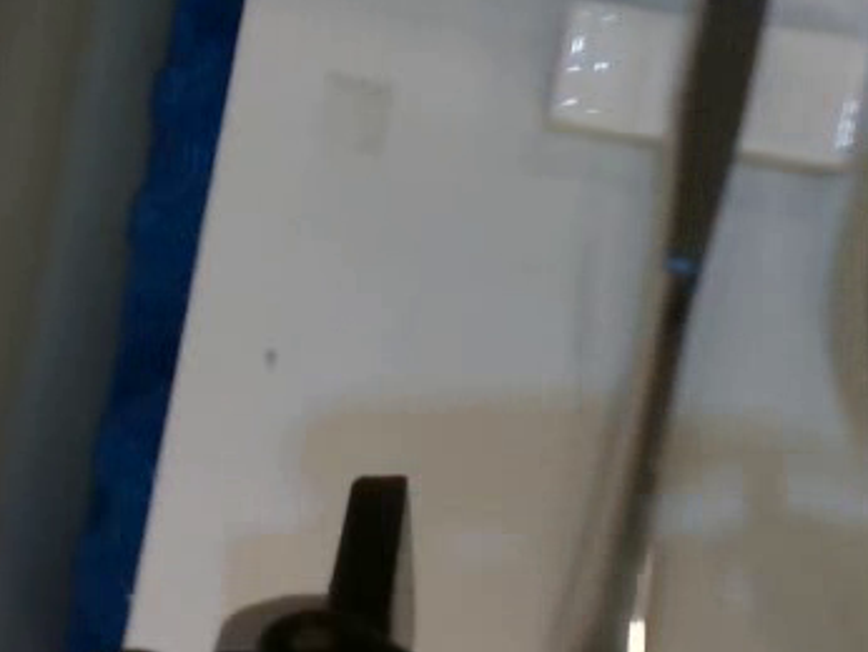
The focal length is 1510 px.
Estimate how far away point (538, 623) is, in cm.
38.2
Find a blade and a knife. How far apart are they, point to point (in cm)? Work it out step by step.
Blade: at (721, 63), depth ≈ 35.4 cm
Knife: at (603, 610), depth ≈ 37.7 cm
Gap in the image plane ≈ 13.5 cm
Depth gap = 37.7 - 35.4 = 2.3 cm
Total distance = sqrt(gap in the image plane^2 + depth gap^2) = sqrt(13.5^2 + 2.3^2) = 13.7 cm
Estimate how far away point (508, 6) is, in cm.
39.0
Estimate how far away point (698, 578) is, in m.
0.373
